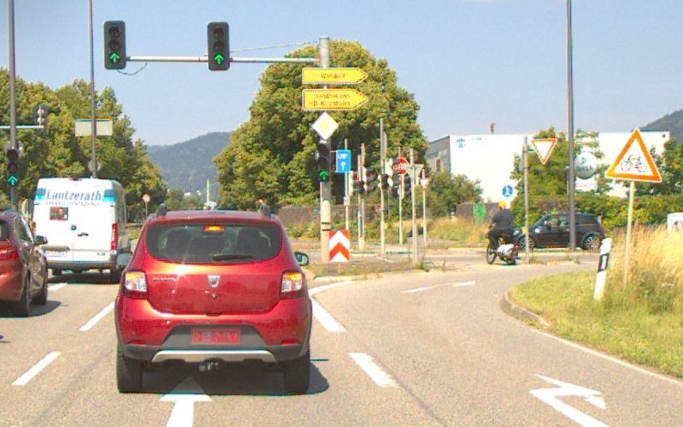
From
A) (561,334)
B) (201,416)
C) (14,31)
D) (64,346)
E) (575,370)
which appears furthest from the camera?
(14,31)

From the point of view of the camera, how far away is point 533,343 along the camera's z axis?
56.0 feet

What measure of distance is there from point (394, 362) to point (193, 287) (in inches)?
143

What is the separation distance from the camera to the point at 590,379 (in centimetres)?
1330

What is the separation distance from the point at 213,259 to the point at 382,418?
2150 millimetres

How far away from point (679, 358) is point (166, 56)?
29.5 meters

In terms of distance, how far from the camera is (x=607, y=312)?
19.9 metres

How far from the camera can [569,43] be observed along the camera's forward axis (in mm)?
52198

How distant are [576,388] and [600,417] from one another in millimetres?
1768

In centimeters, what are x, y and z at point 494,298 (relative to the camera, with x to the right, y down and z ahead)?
(284, 152, 2625)

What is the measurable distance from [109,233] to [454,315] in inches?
448

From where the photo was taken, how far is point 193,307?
11.7m

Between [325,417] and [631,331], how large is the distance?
26.0ft

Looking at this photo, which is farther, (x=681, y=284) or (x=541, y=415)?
(x=681, y=284)

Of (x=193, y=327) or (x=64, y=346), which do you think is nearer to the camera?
(x=193, y=327)

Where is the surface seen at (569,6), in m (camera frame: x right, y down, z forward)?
(8.40, -7.31, 52.19)

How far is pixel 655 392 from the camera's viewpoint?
40.6 feet

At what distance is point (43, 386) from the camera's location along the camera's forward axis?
12.3 metres

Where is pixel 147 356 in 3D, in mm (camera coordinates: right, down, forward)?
(-1643, 1158, 11683)

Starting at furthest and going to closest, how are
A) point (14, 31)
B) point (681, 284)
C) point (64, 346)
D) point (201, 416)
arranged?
point (14, 31), point (681, 284), point (64, 346), point (201, 416)

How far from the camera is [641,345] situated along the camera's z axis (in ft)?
52.5

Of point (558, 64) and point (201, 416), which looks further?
point (558, 64)

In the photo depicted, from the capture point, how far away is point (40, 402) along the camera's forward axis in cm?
1129
